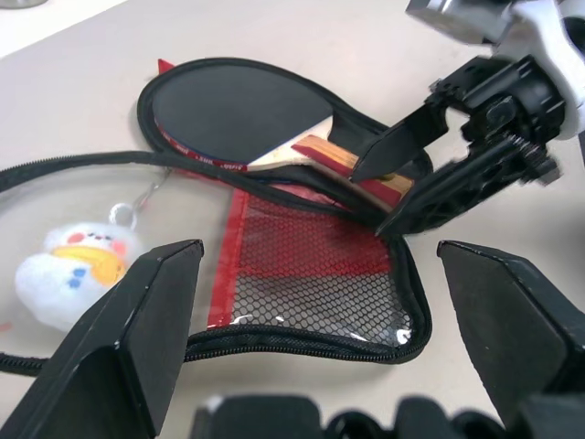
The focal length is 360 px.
- checking depth order, the spot at pixel (121,124) or the case at pixel (311,284) nearer the camera?
- The case at pixel (311,284).
- Between the small white plush charm at pixel (83,265) and the case at pixel (311,284), how far is it?
- 11.7cm.
- What's the length of the vector from the spot at pixel (457,93) to the spot at pixel (545,42)?
- 4.3cm.
- The spot at pixel (267,244) is how far from the camera?
- 22.0cm.
- Which lies at the greater depth: the small white plush charm at pixel (83,265) or the spot at pixel (457,93)?
- The spot at pixel (457,93).
- I'm wondering how far the spot at pixel (375,346) is from the spot at pixel (267,244).
- 8.4cm.
- Depth of the spot at pixel (545,42) from the viewer?
- 15.8cm.
- what is distance between the spot at pixel (121,124) and the spot at pixel (481,80)
- 28.7cm.
